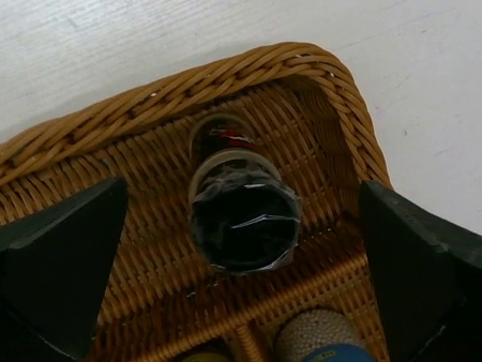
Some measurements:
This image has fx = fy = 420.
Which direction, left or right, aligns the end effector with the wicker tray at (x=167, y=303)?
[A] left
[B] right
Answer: A
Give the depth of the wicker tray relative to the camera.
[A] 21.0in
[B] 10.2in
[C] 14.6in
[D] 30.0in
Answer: B
